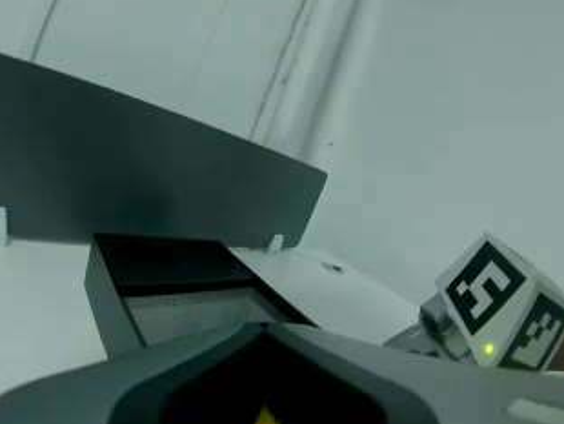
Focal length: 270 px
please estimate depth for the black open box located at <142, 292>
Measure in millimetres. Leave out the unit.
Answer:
261
